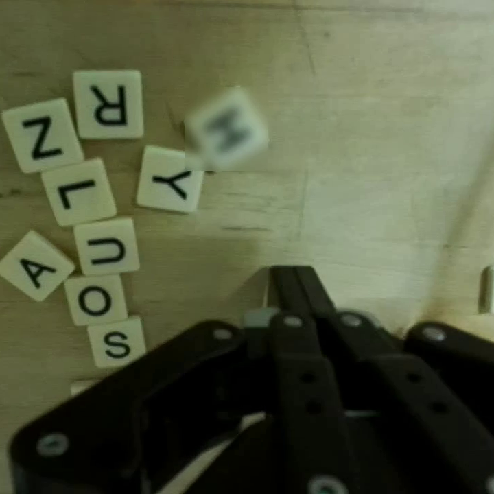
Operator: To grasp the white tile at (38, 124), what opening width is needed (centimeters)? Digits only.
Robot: 1.9
